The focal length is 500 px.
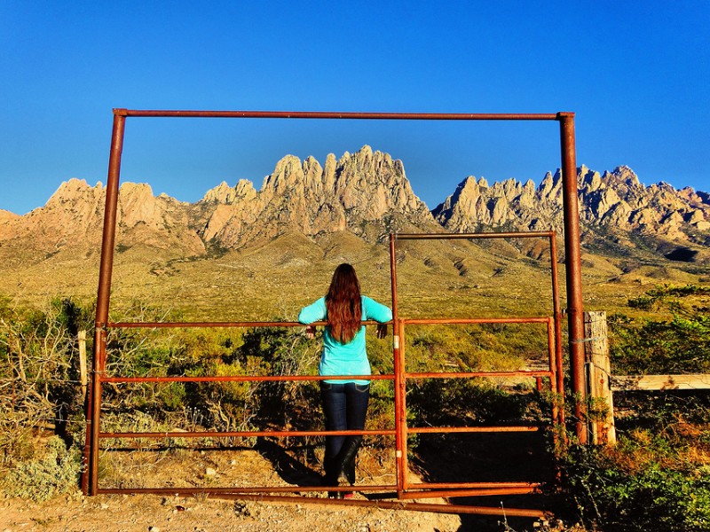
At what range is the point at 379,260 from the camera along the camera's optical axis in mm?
76438

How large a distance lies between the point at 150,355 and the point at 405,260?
237ft

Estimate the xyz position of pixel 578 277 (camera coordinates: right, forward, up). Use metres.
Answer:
(1.85, 4.16, -0.09)

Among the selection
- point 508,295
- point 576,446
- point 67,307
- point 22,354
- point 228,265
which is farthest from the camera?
point 228,265

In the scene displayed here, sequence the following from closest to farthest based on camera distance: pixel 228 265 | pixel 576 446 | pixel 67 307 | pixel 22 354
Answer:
1. pixel 576 446
2. pixel 22 354
3. pixel 67 307
4. pixel 228 265

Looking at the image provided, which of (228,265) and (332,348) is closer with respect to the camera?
(332,348)

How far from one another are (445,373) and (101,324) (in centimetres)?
283

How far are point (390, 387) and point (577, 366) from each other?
284 centimetres

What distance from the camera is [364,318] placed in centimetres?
405

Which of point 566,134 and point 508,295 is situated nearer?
point 566,134

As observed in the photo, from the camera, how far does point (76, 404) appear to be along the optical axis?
18.5ft

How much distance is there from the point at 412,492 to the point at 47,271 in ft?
199

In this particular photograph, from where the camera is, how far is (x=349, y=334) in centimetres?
396

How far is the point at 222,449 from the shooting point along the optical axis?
5.48 metres

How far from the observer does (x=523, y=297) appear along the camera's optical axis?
48500mm

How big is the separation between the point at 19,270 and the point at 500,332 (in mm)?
55907

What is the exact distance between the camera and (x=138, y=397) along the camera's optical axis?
19.6ft

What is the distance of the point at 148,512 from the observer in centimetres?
381

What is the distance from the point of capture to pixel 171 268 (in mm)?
62906

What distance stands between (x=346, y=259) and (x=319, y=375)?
7482 centimetres

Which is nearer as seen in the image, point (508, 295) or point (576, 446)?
point (576, 446)

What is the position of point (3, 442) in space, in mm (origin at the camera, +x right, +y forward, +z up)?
(-3223, 4613, -1626)

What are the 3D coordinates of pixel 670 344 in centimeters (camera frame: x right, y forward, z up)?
(323, 514, -80)
